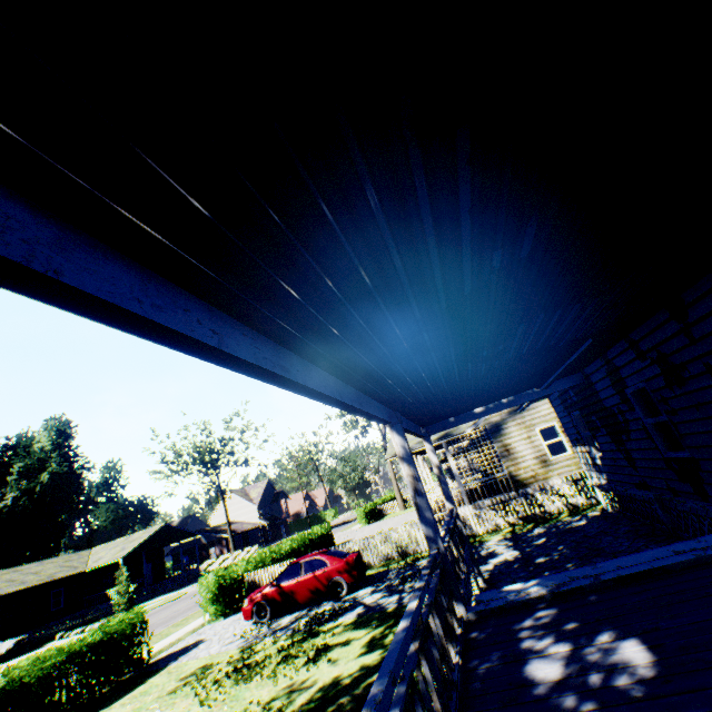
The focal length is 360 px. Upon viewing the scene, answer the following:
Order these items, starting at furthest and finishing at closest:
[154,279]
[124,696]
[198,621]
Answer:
1. [198,621]
2. [124,696]
3. [154,279]

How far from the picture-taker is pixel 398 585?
12281 millimetres

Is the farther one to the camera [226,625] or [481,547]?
[226,625]

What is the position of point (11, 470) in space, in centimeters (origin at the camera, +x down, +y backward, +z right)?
(1496, -4672, -4519)

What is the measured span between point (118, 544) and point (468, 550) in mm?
43792

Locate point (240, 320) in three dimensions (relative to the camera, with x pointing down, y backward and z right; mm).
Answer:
(-238, -2418, -782)

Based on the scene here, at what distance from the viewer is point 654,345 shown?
258 inches

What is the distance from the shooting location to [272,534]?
66.8 metres

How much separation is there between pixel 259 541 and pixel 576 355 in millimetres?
68196

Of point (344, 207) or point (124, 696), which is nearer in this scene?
point (344, 207)

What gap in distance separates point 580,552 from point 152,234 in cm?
1238

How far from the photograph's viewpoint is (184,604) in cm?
2431

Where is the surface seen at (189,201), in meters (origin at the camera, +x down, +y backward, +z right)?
(-0.64, -1.47, -0.69)

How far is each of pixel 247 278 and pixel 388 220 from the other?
0.86 m

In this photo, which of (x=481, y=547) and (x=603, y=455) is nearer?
(x=603, y=455)

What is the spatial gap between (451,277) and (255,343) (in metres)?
1.56

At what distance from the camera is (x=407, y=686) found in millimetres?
2602

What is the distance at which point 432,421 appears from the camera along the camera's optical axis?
10.5m

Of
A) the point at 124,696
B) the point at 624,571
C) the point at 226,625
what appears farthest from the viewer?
the point at 226,625

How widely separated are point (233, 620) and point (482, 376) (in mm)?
15818

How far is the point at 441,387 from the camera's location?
6461mm

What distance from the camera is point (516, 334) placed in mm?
4758

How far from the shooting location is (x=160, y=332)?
5.71 ft
